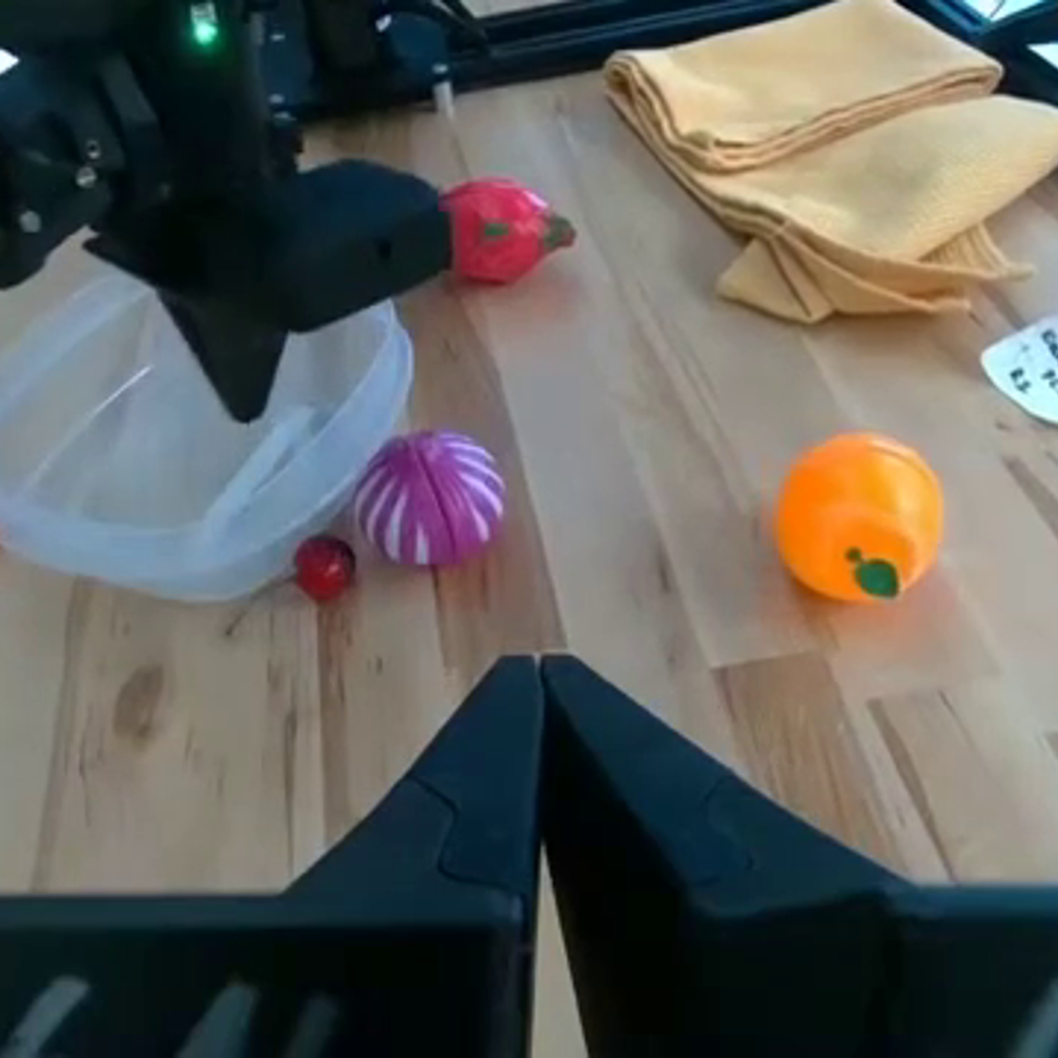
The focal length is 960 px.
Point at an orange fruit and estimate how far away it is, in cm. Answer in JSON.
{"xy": [859, 501], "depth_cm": 30.8}
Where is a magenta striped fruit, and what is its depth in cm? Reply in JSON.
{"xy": [427, 504], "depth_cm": 34.9}
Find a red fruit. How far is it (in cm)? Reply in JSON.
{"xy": [506, 224], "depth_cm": 46.4}
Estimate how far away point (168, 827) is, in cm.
30.5
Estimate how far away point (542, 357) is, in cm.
44.5
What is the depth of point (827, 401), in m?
0.40
